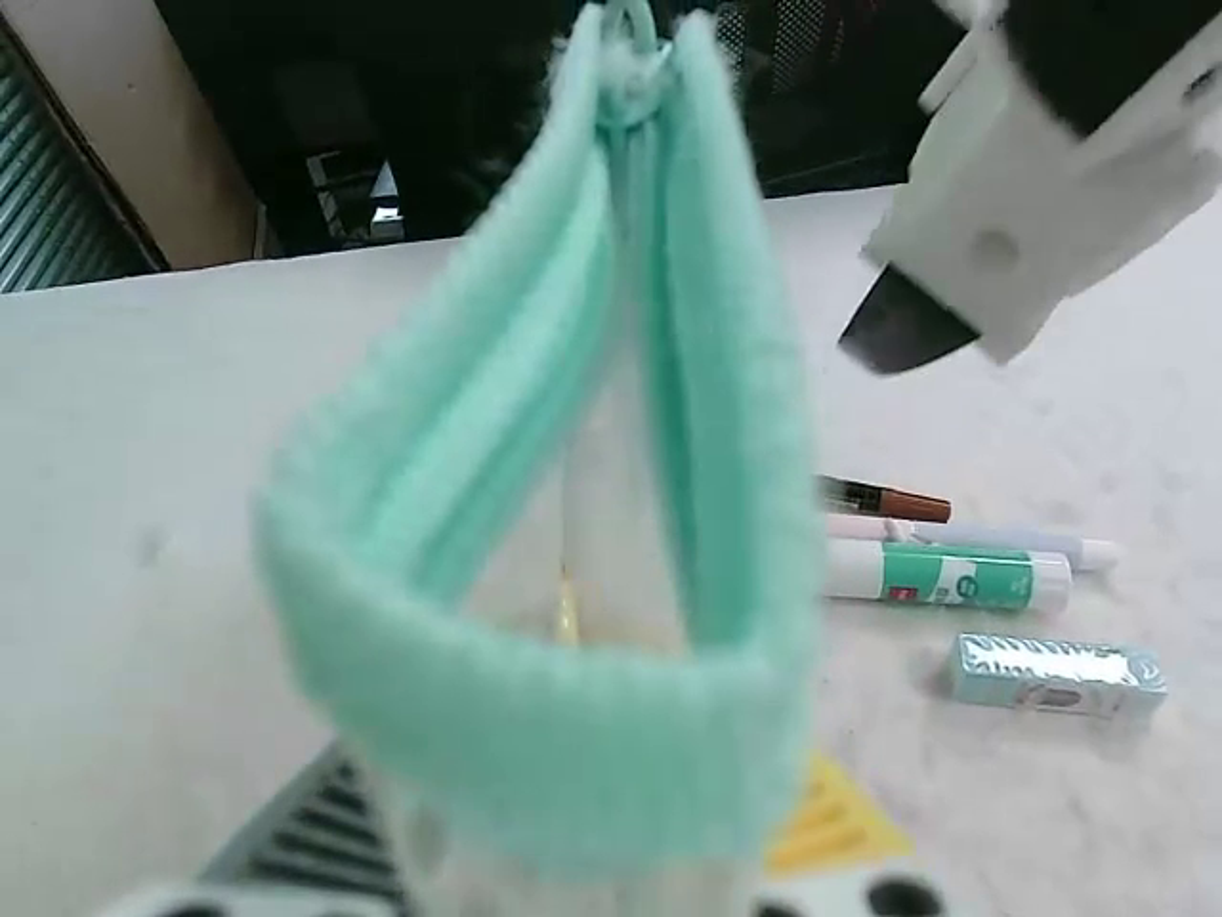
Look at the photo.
Ignore everything else; how wide is the light blue eraser (cm)? 2
What's the z-distance of the light blue eraser from the camera (cm)? 26
